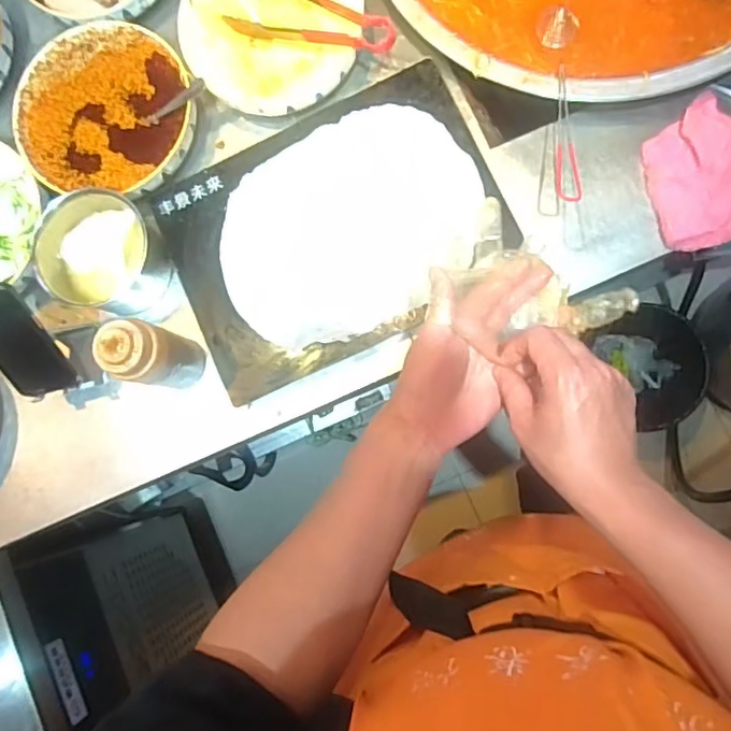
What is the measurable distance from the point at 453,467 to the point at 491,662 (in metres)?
1.153

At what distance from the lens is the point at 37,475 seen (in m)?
0.798

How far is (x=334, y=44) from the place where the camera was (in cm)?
74.7

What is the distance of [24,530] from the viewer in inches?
31.16

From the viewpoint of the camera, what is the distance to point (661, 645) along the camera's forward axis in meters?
0.472

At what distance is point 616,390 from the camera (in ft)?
1.470

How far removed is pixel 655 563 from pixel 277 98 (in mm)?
642

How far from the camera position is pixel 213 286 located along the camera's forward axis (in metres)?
0.765

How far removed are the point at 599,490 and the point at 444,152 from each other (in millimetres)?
475

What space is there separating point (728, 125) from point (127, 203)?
2.318ft

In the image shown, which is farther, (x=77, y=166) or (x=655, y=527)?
(x=77, y=166)

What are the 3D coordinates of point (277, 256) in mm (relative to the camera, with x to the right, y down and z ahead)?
(-107, -133, 768)

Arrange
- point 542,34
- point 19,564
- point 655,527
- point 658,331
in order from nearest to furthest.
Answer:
point 655,527, point 542,34, point 19,564, point 658,331

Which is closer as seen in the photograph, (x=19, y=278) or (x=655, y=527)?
(x=655, y=527)

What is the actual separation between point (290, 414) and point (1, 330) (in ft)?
1.084

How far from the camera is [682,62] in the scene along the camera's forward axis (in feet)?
2.349

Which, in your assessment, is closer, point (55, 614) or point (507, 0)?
point (507, 0)

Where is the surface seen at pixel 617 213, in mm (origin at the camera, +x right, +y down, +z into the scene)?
(304, -183, 757)

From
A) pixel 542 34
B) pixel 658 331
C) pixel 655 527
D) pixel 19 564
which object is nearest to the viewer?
pixel 655 527

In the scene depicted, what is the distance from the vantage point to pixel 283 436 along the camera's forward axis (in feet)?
4.511

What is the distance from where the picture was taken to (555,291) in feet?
1.822

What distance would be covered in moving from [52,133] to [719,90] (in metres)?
0.819

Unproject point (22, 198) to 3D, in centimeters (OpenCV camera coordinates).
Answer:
(-45.0, -21.9, 82.4)
